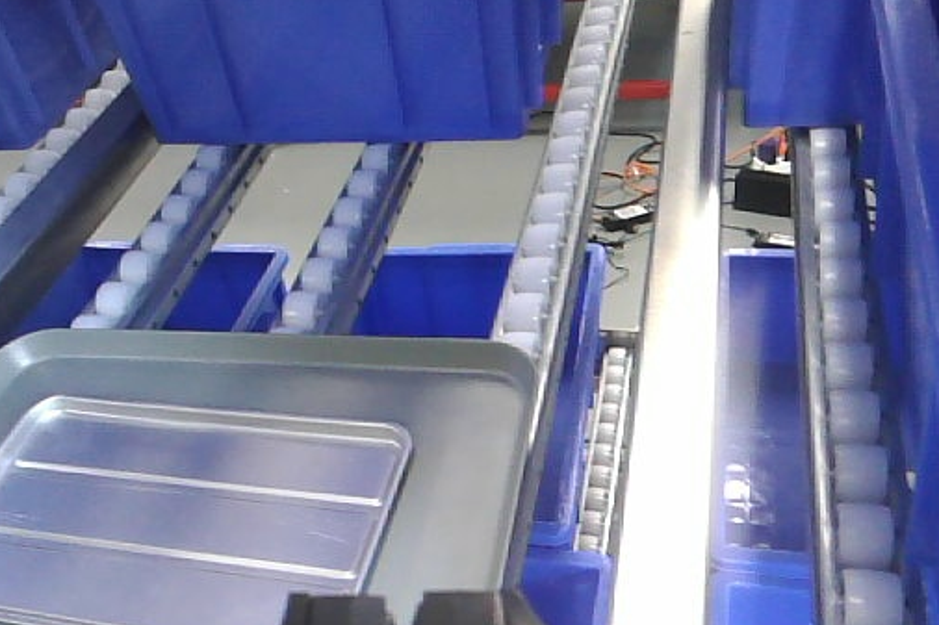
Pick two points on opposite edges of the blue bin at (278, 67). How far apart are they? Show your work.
True size ≈ 32.3 cm
Opposite edges: (128, 67), (540, 67)
Size in pixels = 540 - 128 = 412 px
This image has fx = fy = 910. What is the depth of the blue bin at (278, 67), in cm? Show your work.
Distance = focal length * true size / size in pixels = 910 * 32.3 / 412 = 71.3 cm
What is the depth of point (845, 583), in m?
0.40
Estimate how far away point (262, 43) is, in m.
0.68
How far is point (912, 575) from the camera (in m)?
0.38
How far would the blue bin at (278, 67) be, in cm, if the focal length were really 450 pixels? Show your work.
Distance = focal length * true size / size in pixels = 450 * 32.3 / 412 = 35.3 cm
